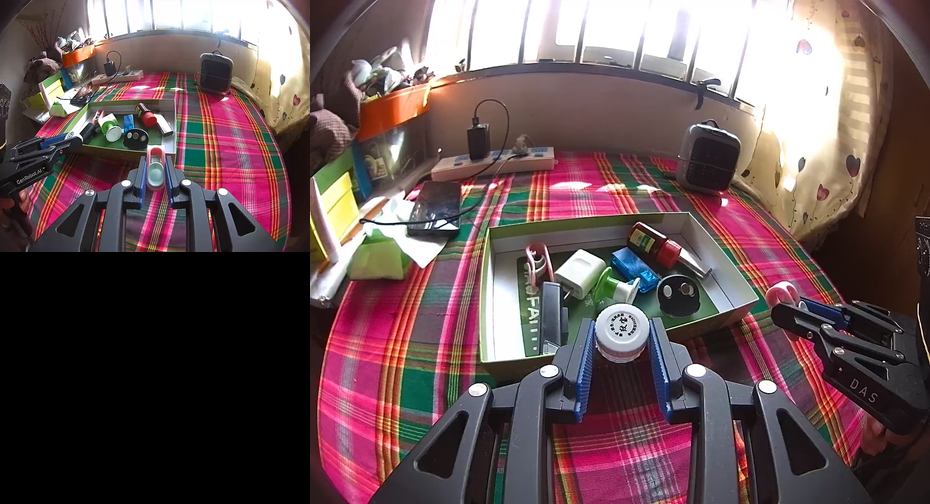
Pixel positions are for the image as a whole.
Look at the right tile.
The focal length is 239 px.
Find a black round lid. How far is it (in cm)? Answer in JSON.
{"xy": [678, 296], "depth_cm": 21.5}
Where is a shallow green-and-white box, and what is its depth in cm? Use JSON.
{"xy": [486, 279], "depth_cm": 18.5}
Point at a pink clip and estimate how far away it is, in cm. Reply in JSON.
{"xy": [539, 259], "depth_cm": 23.3}
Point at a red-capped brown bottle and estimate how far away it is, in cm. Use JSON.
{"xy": [653, 242], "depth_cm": 24.8}
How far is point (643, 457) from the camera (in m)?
0.124
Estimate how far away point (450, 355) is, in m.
0.151
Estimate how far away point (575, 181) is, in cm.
39.0
